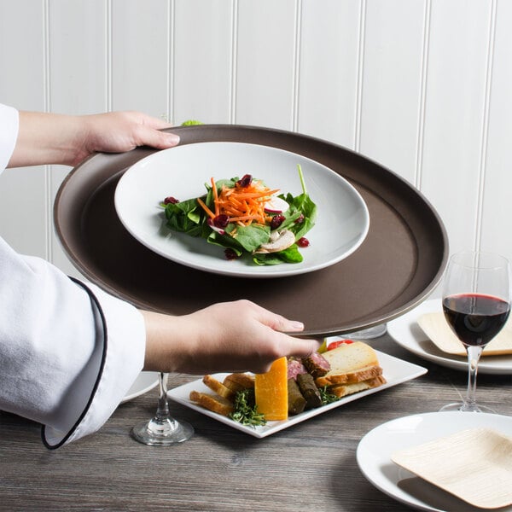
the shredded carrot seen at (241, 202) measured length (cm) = 12
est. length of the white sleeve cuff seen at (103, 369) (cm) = 18
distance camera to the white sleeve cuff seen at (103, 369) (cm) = 136
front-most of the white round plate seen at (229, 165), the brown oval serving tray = brown oval serving tray
